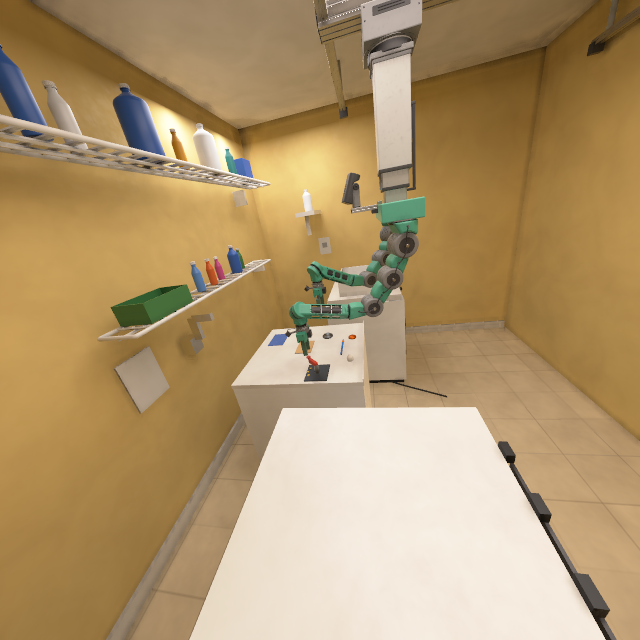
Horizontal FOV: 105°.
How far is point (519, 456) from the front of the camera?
1.653 m

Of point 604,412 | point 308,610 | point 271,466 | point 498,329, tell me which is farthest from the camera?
point 498,329

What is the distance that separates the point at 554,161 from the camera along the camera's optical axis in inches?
84.22

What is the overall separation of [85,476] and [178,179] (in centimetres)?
185.7

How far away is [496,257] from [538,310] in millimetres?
745

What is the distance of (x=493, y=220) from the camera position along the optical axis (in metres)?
2.713

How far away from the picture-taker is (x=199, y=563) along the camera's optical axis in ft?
4.581

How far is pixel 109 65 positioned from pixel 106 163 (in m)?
0.771

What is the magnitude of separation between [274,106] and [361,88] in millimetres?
836

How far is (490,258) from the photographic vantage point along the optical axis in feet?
9.428

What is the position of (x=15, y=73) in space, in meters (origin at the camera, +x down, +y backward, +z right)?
(-0.775, -0.772, -0.958)

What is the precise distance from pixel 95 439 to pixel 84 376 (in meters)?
0.300

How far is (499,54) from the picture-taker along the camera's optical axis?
212.6 cm

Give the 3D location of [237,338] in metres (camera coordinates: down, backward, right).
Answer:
(0.180, -2.391, -0.803)

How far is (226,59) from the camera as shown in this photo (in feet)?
5.231

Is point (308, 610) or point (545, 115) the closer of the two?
point (308, 610)

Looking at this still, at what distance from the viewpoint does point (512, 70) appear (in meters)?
2.214

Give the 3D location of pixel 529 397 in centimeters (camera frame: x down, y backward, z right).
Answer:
(65.8, -208.4, 177.8)

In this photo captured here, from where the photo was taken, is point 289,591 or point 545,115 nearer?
point 289,591

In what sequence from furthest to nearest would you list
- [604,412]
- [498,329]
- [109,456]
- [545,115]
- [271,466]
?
[498,329] > [545,115] > [604,412] > [109,456] > [271,466]

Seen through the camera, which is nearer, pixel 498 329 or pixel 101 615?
pixel 101 615

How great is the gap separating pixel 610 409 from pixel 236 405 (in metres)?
2.956

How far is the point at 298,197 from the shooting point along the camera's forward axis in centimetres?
293.4
